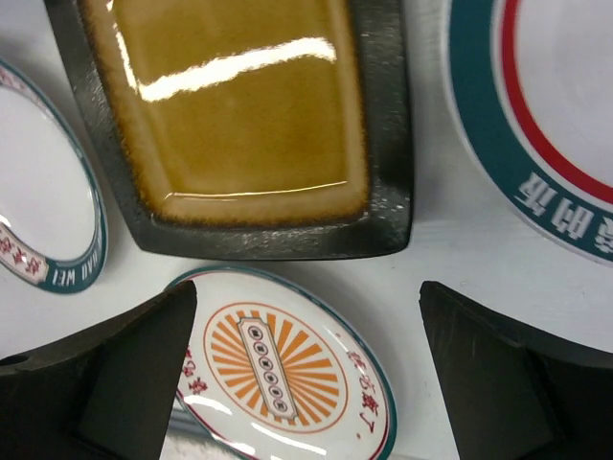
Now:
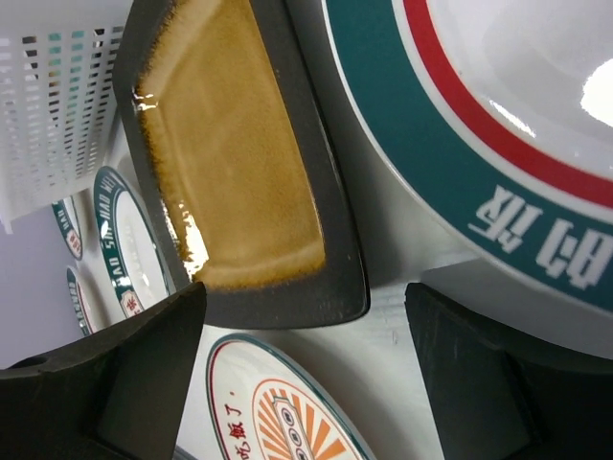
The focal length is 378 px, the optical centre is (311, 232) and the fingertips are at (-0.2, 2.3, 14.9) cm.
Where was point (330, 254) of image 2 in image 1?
[373, 202]
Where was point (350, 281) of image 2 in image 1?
[393, 224]
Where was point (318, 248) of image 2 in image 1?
[348, 194]
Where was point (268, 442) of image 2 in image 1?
[220, 357]
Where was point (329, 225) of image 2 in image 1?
[381, 176]
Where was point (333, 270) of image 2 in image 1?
[373, 216]
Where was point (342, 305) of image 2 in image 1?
[376, 243]
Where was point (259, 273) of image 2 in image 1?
[260, 211]
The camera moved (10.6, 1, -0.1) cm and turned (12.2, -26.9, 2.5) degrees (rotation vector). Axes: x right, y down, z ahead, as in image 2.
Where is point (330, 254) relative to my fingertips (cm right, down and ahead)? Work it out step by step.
Same point in image 1: (373, 202)
Lens distortion: small
With the camera's turn undone = (373, 202) rotated by (-12.2, 26.9, -2.5) degrees = (590, 279)
Parallax in x = 590 - 330 = 260 px
Pixels from centre = 590 - 311 = 279 px
Depth = (focal length * move right - pixels from centre * move ahead) / parallax = (378 * 10.6 - 279 * (-0.1)) / 260 = (4006.8 - (-27.9)) / 260 = 4034.7 / 260 = 15.5 cm
Right of the camera = (x - centre x) * depth / focal length = (330 - 311) * 15.5 / 378 = 0.8 cm
Down from the camera = (y - centre y) * depth / focal length = (254 - 232) * 15.5 / 378 = 0.9 cm
Offset = (right, down, depth) - fingertips = (0.8, 0.9, 15.5) - (-0.2, 2.3, 14.9) = (1.0, -1.4, 0.6) cm
Would the fingertips close on that exact spot? maybe
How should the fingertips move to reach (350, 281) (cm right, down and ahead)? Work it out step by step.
Same point in image 1: (393, 224)
Lens distortion: small
With the camera's turn undone = (393, 224) rotated by (-12.2, 26.9, -2.5) degrees = (625, 306)
Parallax in x = 625 - 350 = 275 px
Pixels from centre = 625 - 311 = 314 px
Depth = (focal length * move right - pixels from centre * move ahead) / parallax = (378 * 10.6 - 314 * (-0.1)) / 275 = (4006.8 - (-31.4)) / 275 = 4038.2 / 275 = 14.7 cm
Right of the camera = (x - centre x) * depth / focal length = (350 - 311) * 14.7 / 378 = 1.5 cm
Down from the camera = (y - centre y) * depth / focal length = (281 - 232) * 14.7 / 378 = 1.9 cm
Offset = (right, down, depth) - fingertips = (1.5, 1.9, 14.7) - (-0.2, 2.3, 14.9) = (1.7, -0.4, -0.2) cm
Would the fingertips close on that exact spot? yes
